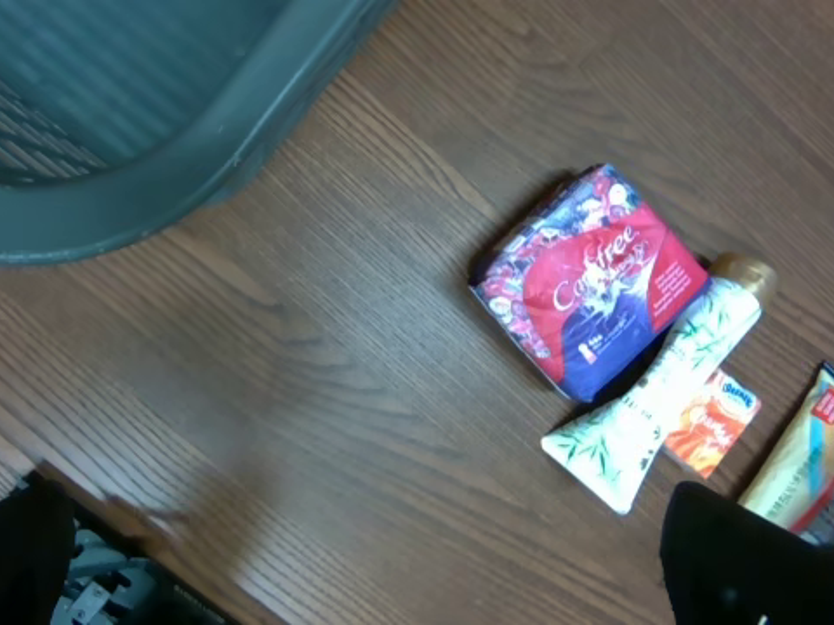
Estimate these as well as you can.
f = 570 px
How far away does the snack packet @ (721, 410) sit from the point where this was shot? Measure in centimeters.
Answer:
42.6cm
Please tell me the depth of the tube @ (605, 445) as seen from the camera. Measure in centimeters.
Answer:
40.3cm
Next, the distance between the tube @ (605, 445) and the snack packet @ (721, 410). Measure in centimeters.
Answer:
10.4cm
